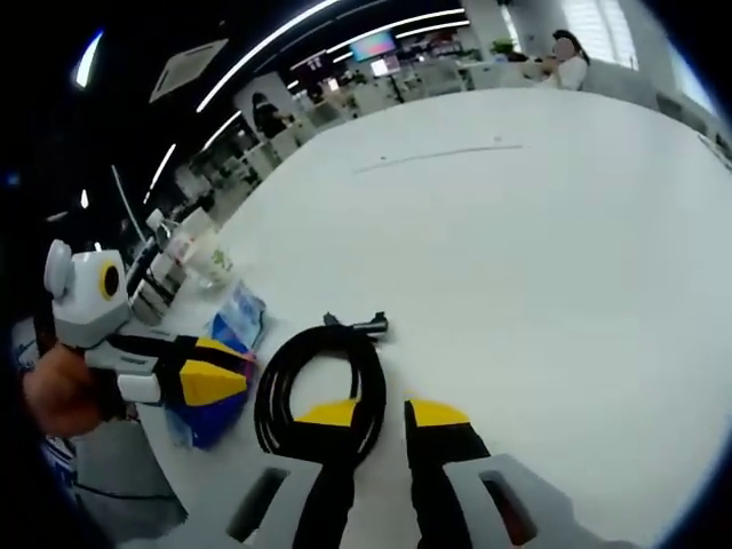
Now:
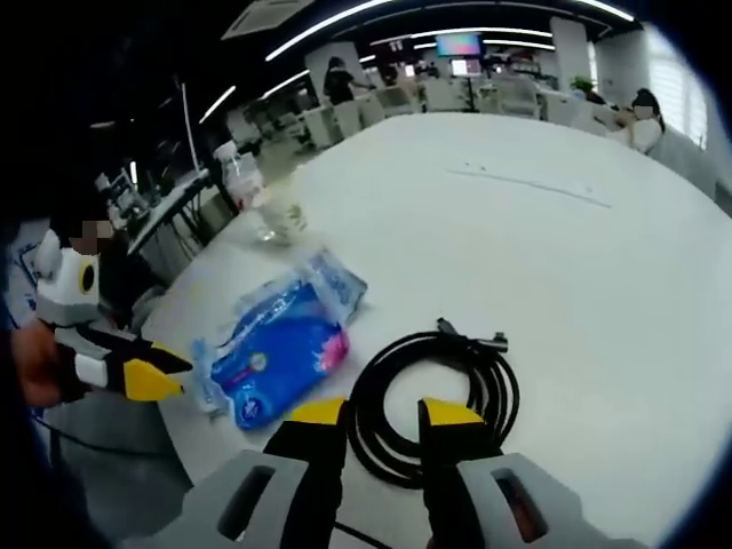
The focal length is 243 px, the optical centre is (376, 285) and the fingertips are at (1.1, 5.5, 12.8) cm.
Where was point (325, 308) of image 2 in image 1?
[235, 332]
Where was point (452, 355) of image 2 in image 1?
[338, 346]
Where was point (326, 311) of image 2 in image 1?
[236, 335]
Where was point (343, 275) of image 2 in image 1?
[250, 299]
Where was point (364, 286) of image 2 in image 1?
[263, 305]
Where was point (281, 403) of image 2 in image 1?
[219, 421]
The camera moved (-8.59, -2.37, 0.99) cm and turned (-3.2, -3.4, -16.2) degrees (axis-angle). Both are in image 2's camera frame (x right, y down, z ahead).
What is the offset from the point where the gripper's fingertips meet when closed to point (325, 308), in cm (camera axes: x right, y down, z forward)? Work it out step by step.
Same point in image 1: (235, 332)
Lens distortion: too large to triangulate
Estimated depth ≈ 19.3 cm
Right of the camera = (x − centre x) × depth / focal length = (325 − 376) × 19.3 / 243 = -4.1 cm
Down from the camera = (y − centre y) × depth / focal length = (308 − 285) × 19.3 / 243 = 1.8 cm
From the fingertips = (right, down, depth) − fingertips = (-4.1, 1.8, 19.3) − (1.1, 5.5, 12.8) = (-5.2, -3.7, 6.5) cm
Is that point where the fingertips would close? no
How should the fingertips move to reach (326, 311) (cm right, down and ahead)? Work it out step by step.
Same point in image 1: (236, 335)
Lens distortion: too large to triangulate
Estimated depth ≈ 19.4 cm
Right of the camera ≈ -4.1 cm
Down from the camera ≈ 2.2 cm
From the fingertips = (right, down, depth) − fingertips = (-4.1, 2.2, 19.4) − (1.1, 5.5, 12.8) = (-5.2, -3.3, 6.6) cm
Is that point where the fingertips would close? no
